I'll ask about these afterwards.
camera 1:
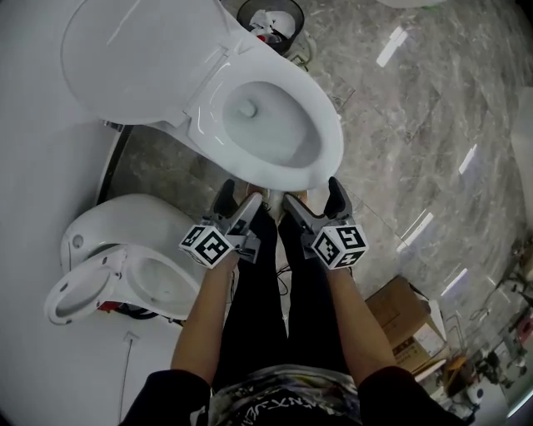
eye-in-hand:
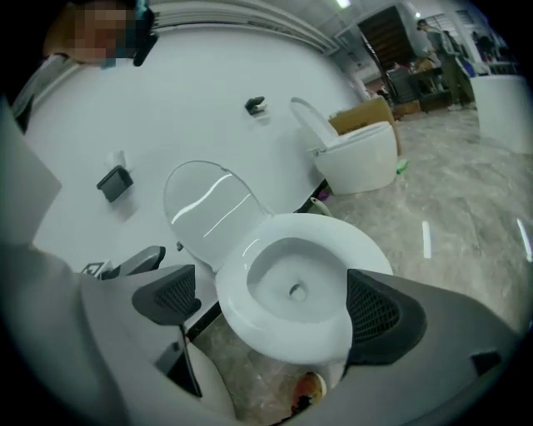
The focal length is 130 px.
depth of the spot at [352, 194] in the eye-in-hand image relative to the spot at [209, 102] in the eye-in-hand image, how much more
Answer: Around 255 millimetres.
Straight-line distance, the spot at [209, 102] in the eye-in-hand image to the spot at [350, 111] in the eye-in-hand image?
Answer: Around 1404 millimetres.
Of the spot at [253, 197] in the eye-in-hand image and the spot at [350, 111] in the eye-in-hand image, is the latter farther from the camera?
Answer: Yep.
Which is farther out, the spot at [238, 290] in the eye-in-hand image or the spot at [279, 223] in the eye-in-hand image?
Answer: The spot at [279, 223] in the eye-in-hand image.
